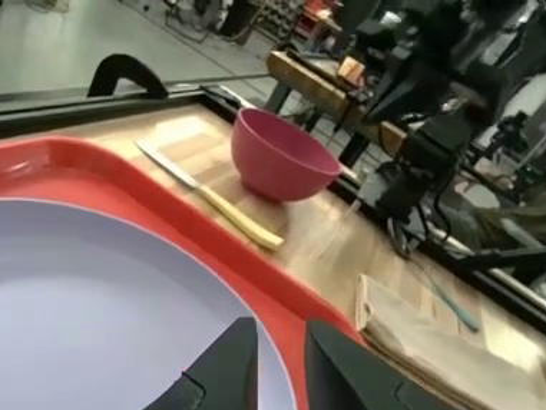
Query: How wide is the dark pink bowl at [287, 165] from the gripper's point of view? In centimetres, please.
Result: 13.0 cm
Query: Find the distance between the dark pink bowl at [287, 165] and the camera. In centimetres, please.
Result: 53.4 cm
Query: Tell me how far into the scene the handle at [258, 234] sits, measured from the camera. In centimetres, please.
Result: 49.3 cm
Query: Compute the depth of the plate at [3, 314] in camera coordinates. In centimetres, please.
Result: 26.8 cm
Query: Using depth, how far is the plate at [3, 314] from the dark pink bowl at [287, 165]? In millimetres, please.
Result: 356 mm
